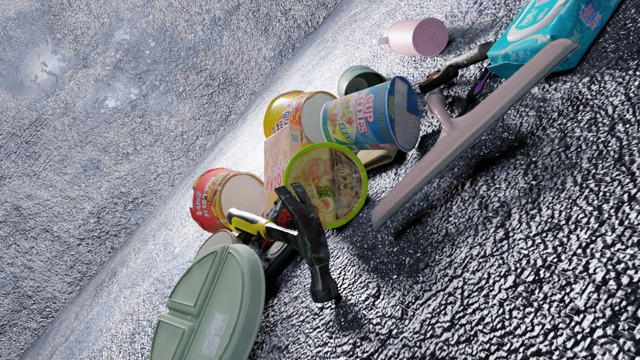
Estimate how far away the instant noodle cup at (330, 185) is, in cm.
64.2
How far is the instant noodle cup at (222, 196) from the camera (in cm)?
89.7
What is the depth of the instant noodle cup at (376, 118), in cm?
61.2
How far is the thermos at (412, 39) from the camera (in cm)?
86.5
